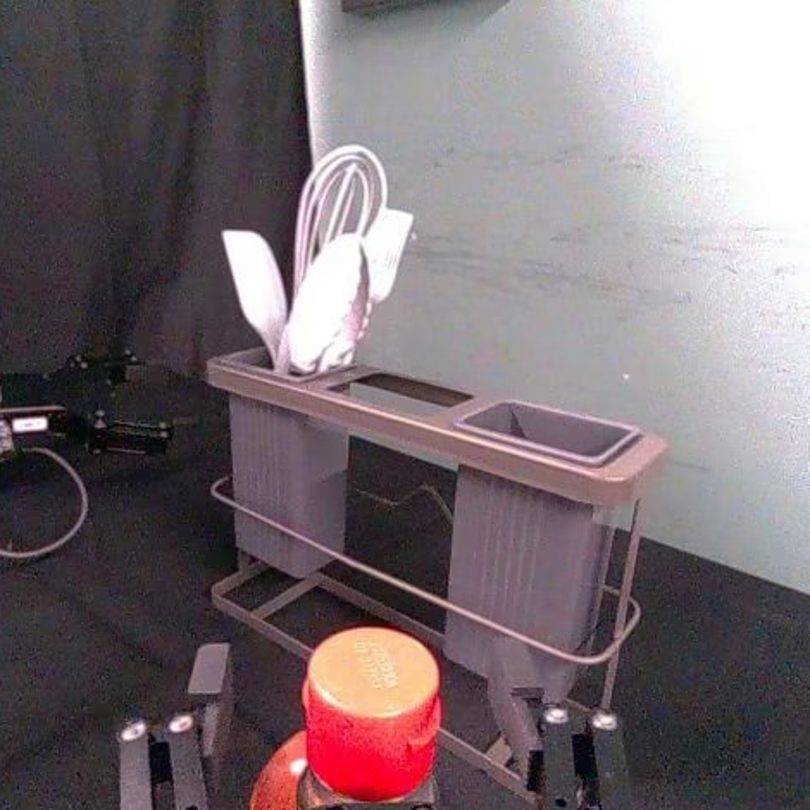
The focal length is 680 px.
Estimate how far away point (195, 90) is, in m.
0.93
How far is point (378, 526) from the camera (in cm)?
54.4
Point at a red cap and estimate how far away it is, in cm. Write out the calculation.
Location: (371, 688)
Opposite edges: (307, 714), (440, 714)
Size in the image = 440 - 307 = 133 px
Real size: about 2.9 cm
Depth = focal length * real size / size in the image = 680 * 2.9 / 133 = 14.8 cm
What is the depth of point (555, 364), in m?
0.86
